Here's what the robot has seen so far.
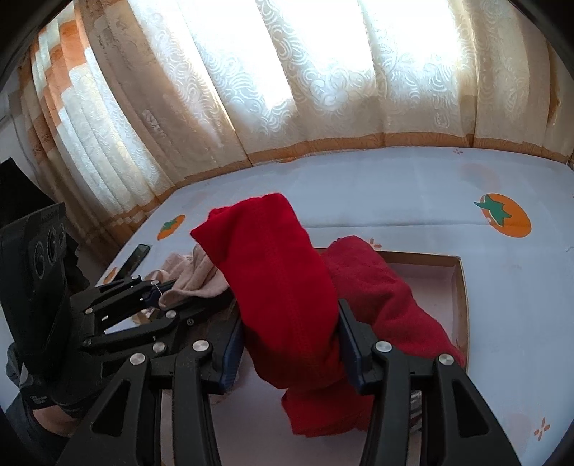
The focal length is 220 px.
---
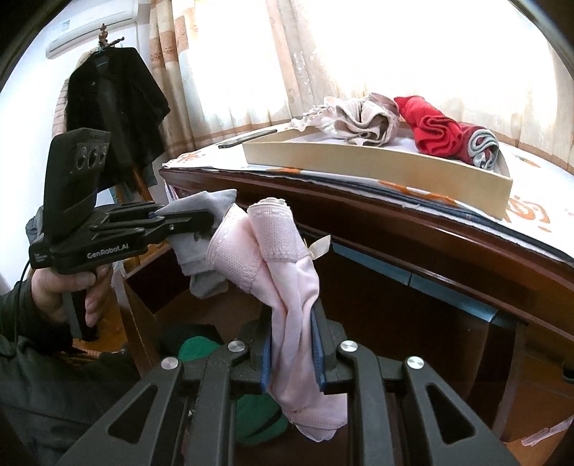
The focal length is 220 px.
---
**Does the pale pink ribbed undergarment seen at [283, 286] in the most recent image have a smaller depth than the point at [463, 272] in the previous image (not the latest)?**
yes

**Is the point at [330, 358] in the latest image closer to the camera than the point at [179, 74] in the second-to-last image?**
yes

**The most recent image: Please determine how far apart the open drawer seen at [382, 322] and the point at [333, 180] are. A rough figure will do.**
approx. 7 in

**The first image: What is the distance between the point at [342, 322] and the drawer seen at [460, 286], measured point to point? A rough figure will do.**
approx. 4 in

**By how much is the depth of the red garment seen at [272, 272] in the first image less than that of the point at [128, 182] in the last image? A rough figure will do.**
37 in

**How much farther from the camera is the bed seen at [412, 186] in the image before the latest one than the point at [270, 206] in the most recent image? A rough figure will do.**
6 in

